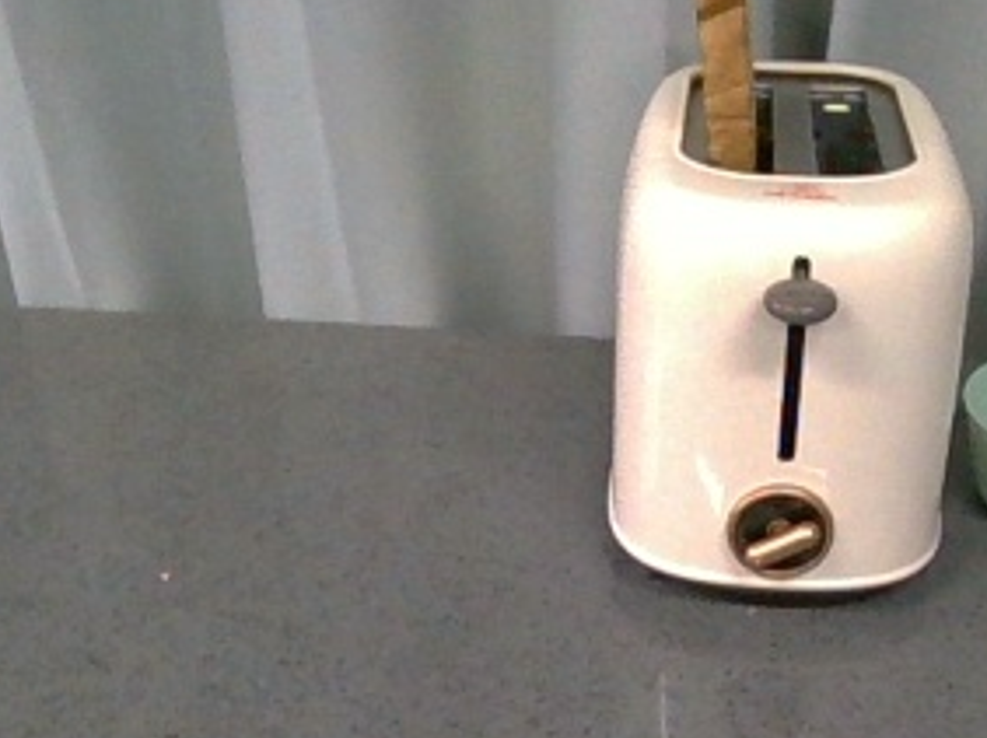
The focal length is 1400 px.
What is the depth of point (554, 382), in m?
0.74
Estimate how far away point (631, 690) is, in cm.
51.2
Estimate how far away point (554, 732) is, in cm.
49.2
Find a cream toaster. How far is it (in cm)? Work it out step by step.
Position in the image: (792, 295)
Opposite edges: (617, 318), (959, 335)
Apparent size = √((959 − 617)² + (335 − 318)²) = 342 px
Actual size ≈ 12.3 cm
Distance = focal length × actual size / apparent size = 1400 × 12.3 / 342 = 50.4 cm
